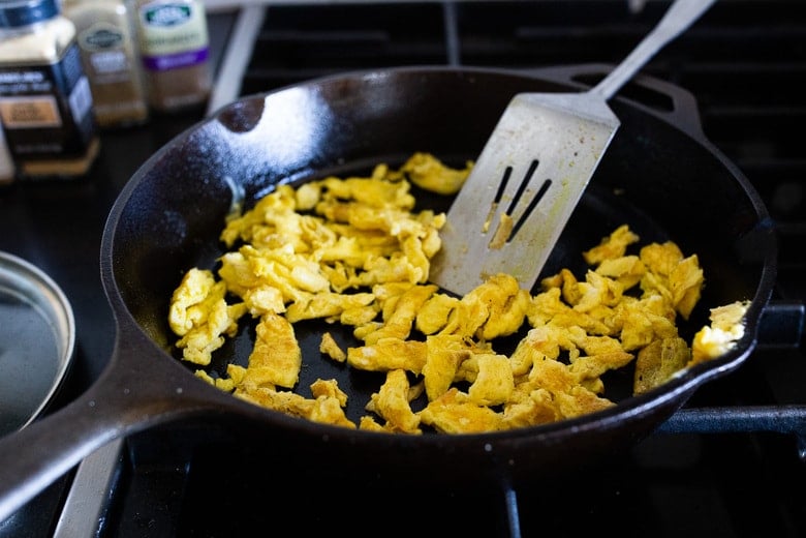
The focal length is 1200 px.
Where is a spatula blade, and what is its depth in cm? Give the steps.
Pixel: (517, 179)
Opposite edges: (451, 291), (589, 92)
Apparent span = sqrt((589 - 451)**2 + (291 - 92)**2) = 242 px
Physical span ~ 10.8 cm
Depth = focal length * physical span / apparent span = 1200 * 10.8 / 242 = 53.6 cm
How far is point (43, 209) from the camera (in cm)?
58.3
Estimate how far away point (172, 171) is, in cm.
52.1
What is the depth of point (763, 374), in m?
0.484
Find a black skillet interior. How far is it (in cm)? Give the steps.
Pixel: (397, 130)
Opposite edges: (128, 192), (748, 187)
Apparent span = sqrt((748 - 128)**2 + (192 - 187)**2) = 620 px
Physical span ~ 28.7 cm
Depth = focal length * physical span / apparent span = 1200 * 28.7 / 620 = 55.5 cm
